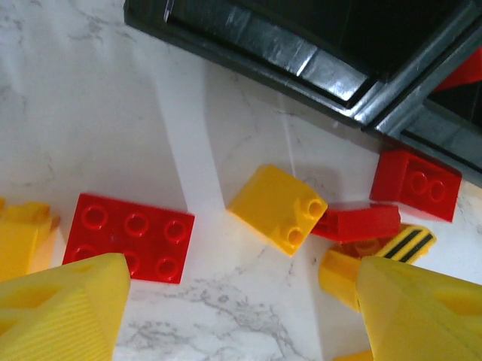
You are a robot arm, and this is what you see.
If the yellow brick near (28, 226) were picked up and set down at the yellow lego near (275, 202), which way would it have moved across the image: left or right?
right
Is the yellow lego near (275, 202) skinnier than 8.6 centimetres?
yes
